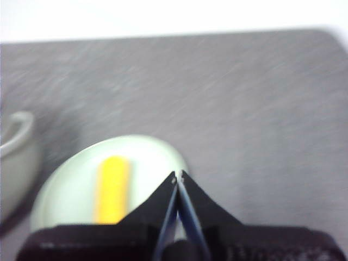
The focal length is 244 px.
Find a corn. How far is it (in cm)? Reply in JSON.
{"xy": [112, 188], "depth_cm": 32.3}
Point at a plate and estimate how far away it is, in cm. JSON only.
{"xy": [71, 185], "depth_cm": 36.8}
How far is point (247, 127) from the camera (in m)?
0.441
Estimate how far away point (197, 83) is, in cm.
55.5
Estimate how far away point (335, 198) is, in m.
0.331
